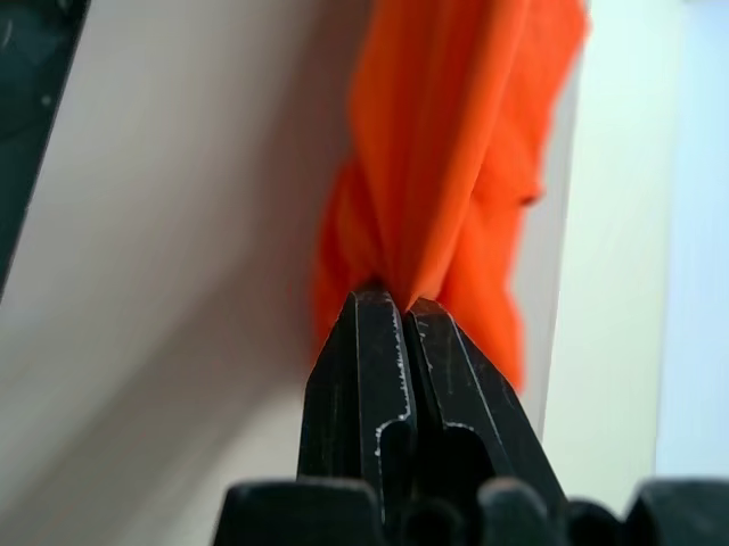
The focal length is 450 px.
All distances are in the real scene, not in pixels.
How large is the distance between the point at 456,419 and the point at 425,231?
1.47 inches

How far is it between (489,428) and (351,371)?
2.0 centimetres

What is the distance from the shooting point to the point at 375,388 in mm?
61

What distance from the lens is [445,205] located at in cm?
8.4

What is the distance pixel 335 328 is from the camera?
0.244 ft

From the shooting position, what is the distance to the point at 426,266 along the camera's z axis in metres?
0.084

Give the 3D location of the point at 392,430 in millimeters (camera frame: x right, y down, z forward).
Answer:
(4, 20, 57)

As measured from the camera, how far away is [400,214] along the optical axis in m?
0.088

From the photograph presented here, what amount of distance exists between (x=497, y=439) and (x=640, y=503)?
0.016 m

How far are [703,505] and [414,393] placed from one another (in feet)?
0.110

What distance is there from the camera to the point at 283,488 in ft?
0.166

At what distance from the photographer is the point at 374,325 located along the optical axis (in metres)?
0.071

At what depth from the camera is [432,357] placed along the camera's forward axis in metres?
0.066

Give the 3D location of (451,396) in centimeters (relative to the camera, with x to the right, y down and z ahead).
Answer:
(1.3, 1.7, 6.1)

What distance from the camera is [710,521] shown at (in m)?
0.046

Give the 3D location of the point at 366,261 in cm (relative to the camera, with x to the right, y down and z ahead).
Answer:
(0.1, -0.2, 9.2)
